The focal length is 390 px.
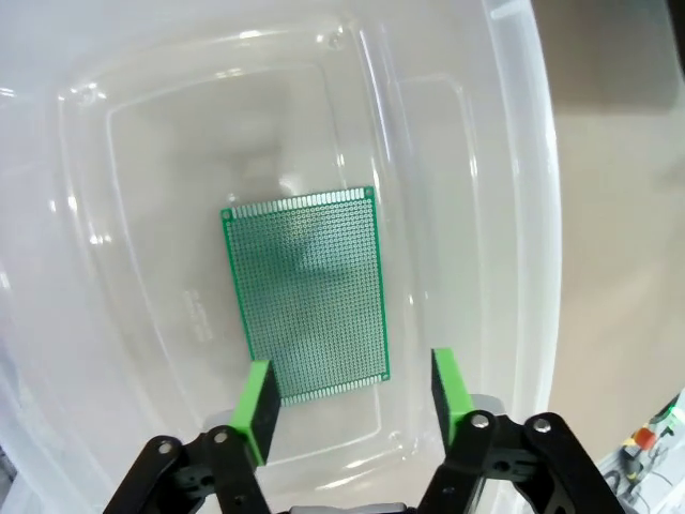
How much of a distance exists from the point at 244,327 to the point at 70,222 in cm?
11.4

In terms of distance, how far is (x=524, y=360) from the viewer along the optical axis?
0.904 feet

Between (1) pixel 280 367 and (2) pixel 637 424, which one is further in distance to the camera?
(2) pixel 637 424

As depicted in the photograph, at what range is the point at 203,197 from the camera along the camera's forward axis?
187mm

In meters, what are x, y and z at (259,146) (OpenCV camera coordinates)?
(-0.042, -0.059, 0.187)

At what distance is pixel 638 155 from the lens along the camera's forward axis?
26.0cm

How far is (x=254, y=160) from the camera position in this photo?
18.8cm

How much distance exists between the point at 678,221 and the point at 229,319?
1.428ft

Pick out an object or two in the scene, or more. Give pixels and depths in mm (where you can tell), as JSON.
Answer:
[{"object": "clear box", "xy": [515, 213]}, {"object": "PCB", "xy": [306, 293], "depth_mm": 212}]

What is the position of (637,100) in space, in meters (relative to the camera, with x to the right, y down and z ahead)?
(0.258, -0.142, 0.247)

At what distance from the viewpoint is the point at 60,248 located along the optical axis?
0.563 ft

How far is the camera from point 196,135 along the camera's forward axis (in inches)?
7.00

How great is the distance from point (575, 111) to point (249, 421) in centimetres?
28.2

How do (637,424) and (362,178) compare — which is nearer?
(362,178)

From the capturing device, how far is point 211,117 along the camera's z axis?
17.7 centimetres

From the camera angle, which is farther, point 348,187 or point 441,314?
point 441,314

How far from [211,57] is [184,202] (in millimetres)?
76

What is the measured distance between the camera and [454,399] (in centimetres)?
10.8
